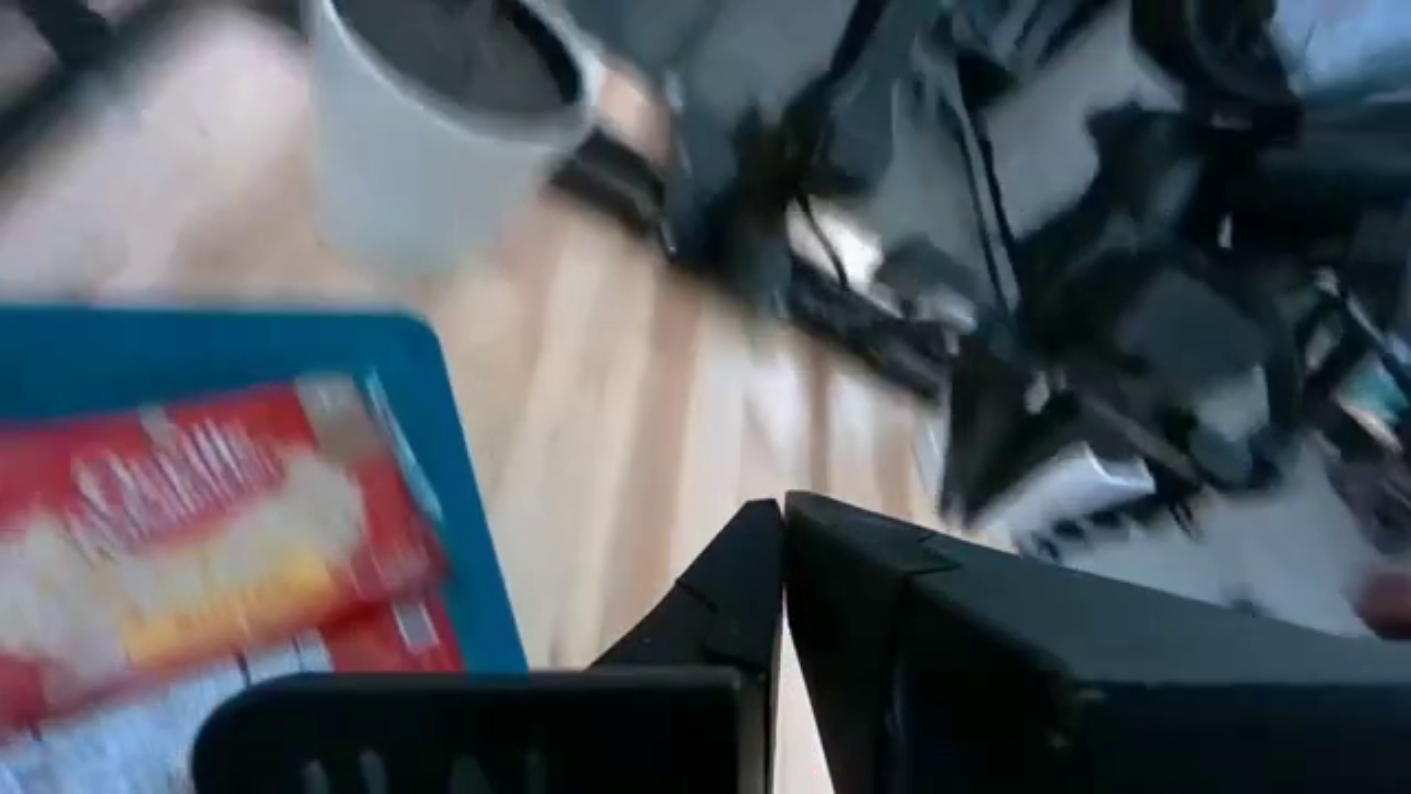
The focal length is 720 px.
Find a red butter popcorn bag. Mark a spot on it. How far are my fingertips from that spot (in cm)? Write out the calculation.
Where the fingertips would meet: at (777, 528), depth ≈ 11.0 cm
Red butter popcorn bag: at (212, 519), depth ≈ 26.2 cm
Forward = object depth − fingertip depth = 26.2 − 11.0 = 15.2 cm
Right of the fingertips ≈ -19.5 cm
Down from the fingertips ≈ 2.4 cm
Straight-line distance = √(forward² + right² + down²) = √(15.2² + (-19.5)² + 2.4²) = 24.8 cm
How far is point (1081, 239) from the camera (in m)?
0.33
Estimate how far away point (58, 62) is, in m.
0.35
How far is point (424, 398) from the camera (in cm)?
32.6
